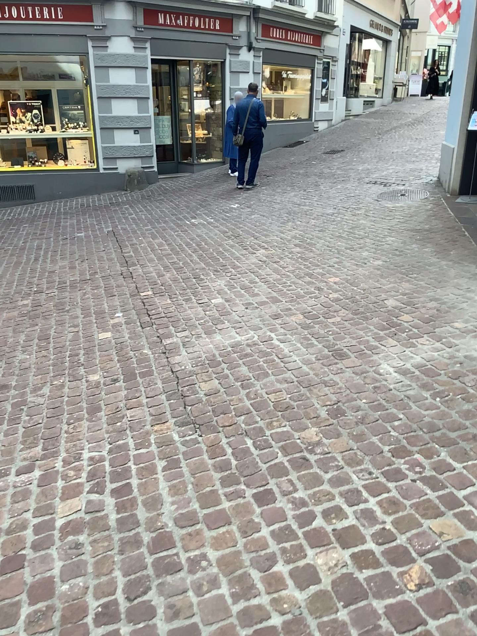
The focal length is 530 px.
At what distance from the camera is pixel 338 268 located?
4.73 m

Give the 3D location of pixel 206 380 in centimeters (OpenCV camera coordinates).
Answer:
(-18, 40, 306)

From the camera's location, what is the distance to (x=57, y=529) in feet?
6.76

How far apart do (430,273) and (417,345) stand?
141cm

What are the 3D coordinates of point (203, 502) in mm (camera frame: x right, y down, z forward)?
(-135, 760, 2105)

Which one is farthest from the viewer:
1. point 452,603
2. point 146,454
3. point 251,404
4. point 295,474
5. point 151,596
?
point 251,404

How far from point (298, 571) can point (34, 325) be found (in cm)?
320

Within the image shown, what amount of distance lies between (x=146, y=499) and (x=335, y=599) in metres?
0.86

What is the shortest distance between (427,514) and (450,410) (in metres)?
0.74

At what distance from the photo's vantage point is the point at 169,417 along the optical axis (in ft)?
8.94

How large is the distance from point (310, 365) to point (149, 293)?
2000 millimetres

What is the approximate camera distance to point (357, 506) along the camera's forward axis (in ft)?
6.51

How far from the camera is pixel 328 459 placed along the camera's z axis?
7.40ft

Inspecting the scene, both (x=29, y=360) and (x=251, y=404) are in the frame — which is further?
(x=29, y=360)

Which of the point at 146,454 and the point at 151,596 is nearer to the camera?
the point at 151,596

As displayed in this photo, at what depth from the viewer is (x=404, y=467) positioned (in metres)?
2.16

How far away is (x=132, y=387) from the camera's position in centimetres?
307

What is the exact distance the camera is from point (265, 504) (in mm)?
2051

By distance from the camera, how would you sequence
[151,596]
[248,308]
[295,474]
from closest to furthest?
[151,596], [295,474], [248,308]

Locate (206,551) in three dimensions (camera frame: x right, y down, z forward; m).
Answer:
(-0.11, 0.85, 1.87)

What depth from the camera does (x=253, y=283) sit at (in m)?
4.57

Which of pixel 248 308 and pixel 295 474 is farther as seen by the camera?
pixel 248 308

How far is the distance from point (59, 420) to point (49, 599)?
1.17 m
